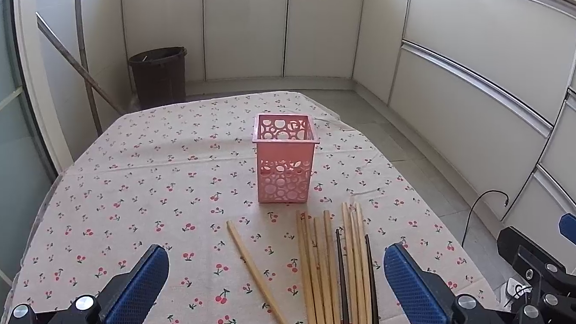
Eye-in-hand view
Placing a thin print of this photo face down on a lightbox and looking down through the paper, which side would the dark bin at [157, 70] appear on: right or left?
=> right
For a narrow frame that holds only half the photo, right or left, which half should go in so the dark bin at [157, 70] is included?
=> left
